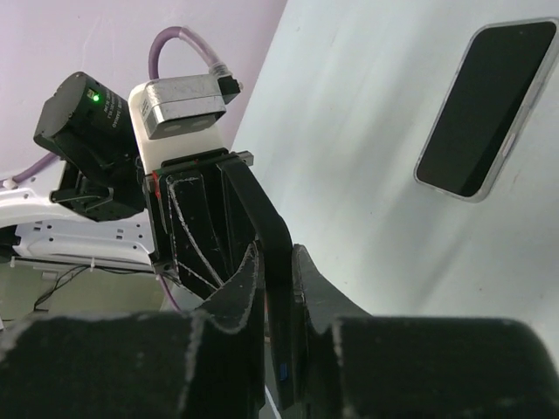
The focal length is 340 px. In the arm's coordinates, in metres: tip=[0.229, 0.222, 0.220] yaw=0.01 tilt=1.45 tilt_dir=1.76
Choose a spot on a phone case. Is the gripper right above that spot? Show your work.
Phone case: pixel (487, 183)
Where the gripper would land: (508, 302)
Gap right in the image ≈ 0.016 m, ignoring height (the point only appears left of the landing spot because of the viewpoint)
Gap up in the image ≈ 0.091 m
Image right, in the arm's axes = (cos(yaw), sin(yaw)) = (cos(0.01), sin(0.01)) = (1.000, 0.010)
Image up, in the arm's axes = (-sin(yaw), cos(yaw)) = (-0.010, 1.000)
Move = gap right × image right + gap up × image up = 0.016 × (1.000, 0.010) + 0.091 × (-0.010, 1.000) = (0.015, 0.091) m
Target = tip + move = (0.229, 0.222) + (0.015, 0.091) = (0.244, 0.313) m
Distance to move = √(0.015² + 0.091²) = 0.092 m
Lined up (within 0.02 m)? 0.092 ≥ 0.02, so no
